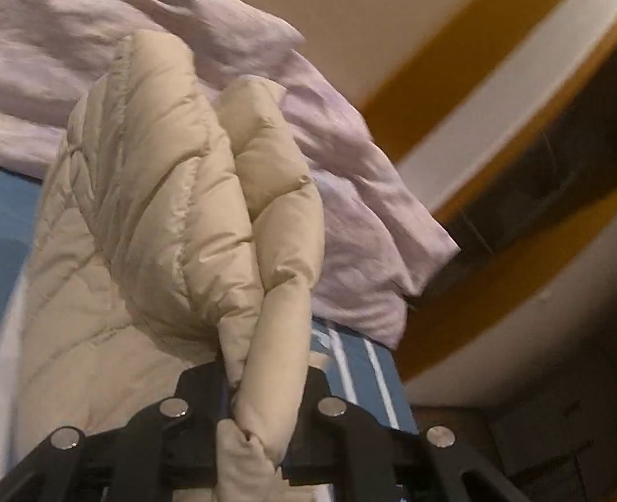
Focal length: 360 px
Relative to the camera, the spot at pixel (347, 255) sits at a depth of 59cm.
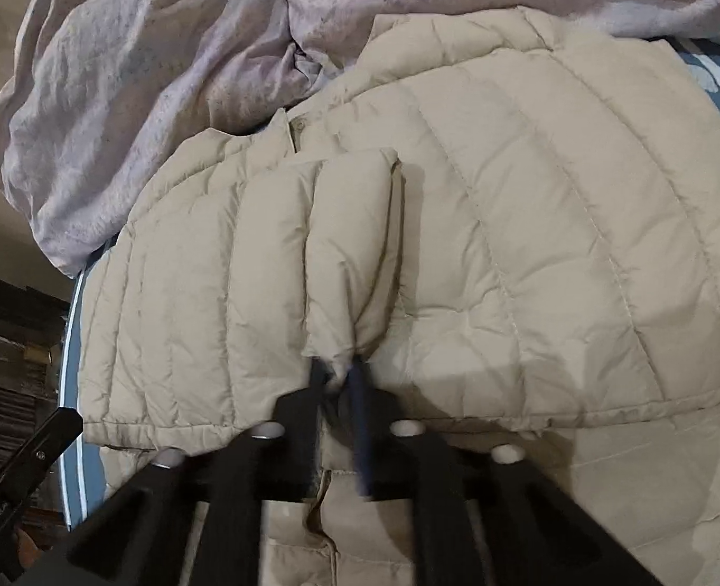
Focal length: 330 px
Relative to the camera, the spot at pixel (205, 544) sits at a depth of 4cm.
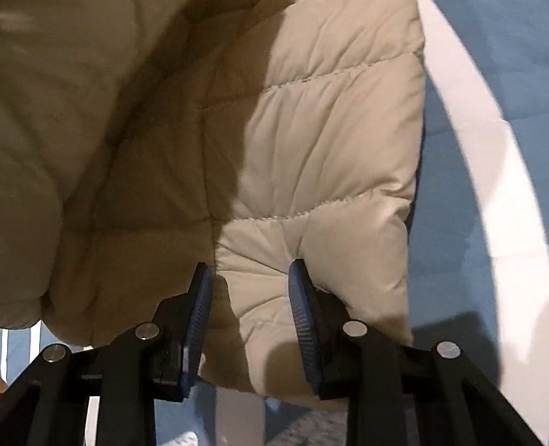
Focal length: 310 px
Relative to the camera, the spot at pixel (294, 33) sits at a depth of 12cm.
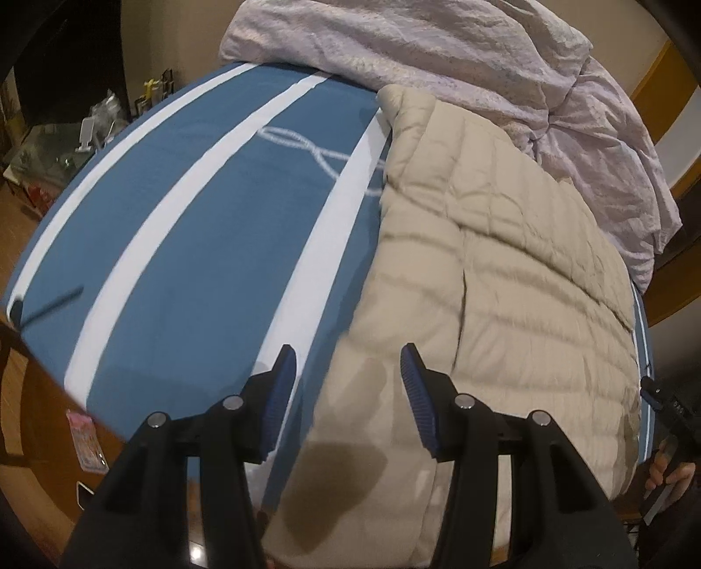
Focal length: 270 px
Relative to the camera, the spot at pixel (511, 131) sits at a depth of 33cm.
